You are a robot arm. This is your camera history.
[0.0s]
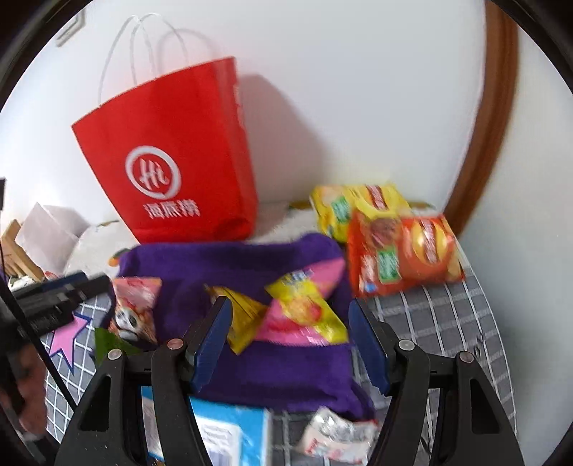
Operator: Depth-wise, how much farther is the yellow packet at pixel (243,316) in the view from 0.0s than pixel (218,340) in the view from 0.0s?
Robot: 0.151 meters.
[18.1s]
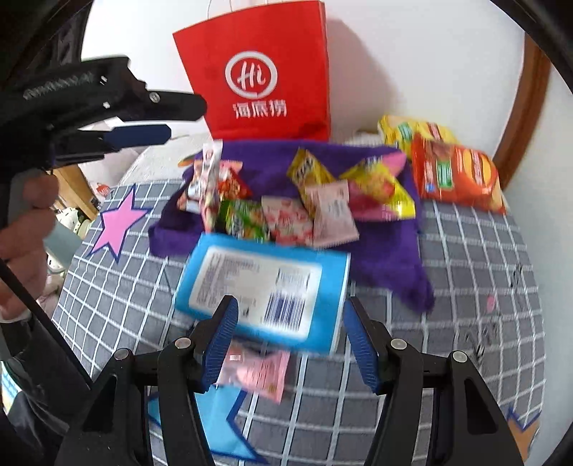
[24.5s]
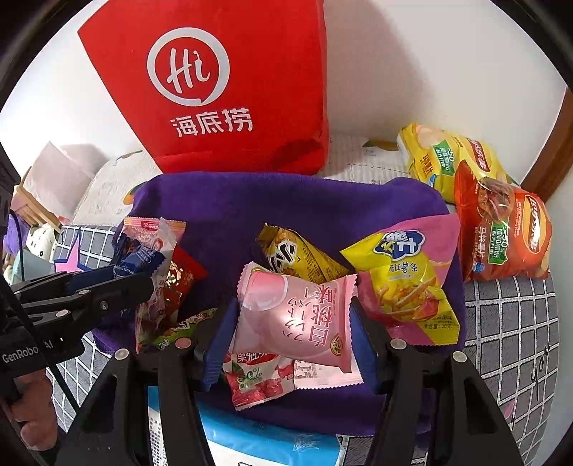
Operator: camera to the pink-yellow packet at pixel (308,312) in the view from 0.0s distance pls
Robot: 0.214 meters.
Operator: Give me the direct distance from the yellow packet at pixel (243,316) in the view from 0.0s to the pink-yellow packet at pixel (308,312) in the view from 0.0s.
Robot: 0.077 meters.
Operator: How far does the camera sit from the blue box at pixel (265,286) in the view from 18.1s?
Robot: 0.186 meters.
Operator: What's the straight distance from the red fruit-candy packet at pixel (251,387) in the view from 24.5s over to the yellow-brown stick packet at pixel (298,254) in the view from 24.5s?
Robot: 0.098 meters.
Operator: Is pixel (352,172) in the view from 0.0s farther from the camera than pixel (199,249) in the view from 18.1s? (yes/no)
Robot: Yes.
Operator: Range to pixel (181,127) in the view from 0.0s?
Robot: 0.193 meters.
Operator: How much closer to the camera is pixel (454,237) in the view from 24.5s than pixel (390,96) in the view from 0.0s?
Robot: 0.149 meters.
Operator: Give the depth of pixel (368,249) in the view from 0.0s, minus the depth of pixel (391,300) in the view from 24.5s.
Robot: 0.139 meters.
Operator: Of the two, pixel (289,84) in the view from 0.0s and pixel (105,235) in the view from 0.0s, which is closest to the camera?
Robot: Pixel (289,84) in the view from 0.0s.
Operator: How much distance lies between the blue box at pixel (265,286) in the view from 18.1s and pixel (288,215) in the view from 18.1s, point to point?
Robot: 0.110 meters.
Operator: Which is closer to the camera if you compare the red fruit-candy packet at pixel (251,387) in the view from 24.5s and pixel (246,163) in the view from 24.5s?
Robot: The red fruit-candy packet at pixel (251,387) in the view from 24.5s.
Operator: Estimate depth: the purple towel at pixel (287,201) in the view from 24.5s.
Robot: 0.216 meters.
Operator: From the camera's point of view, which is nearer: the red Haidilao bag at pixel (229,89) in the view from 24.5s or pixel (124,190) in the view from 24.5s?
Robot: The red Haidilao bag at pixel (229,89) in the view from 24.5s.
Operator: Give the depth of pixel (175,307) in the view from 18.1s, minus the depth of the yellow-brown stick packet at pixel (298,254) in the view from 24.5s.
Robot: 0.045 meters.
